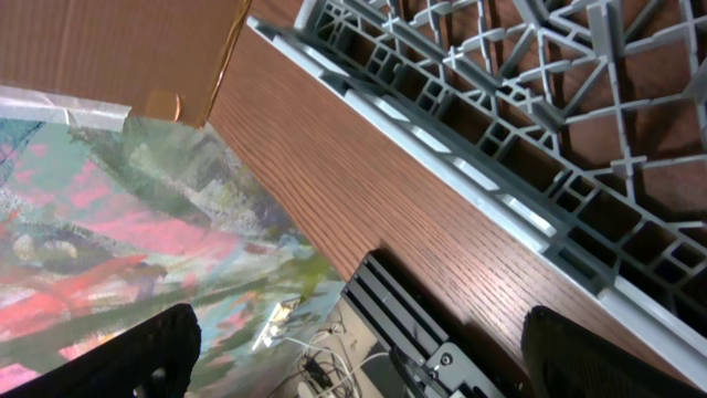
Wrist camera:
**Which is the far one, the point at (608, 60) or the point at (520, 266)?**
point at (520, 266)

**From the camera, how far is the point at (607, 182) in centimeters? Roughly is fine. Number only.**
23

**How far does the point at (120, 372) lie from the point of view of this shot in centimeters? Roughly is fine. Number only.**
7

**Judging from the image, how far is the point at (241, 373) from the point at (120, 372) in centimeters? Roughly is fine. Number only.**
147

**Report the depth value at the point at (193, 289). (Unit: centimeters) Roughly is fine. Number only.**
83

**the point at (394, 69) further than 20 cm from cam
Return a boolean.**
True

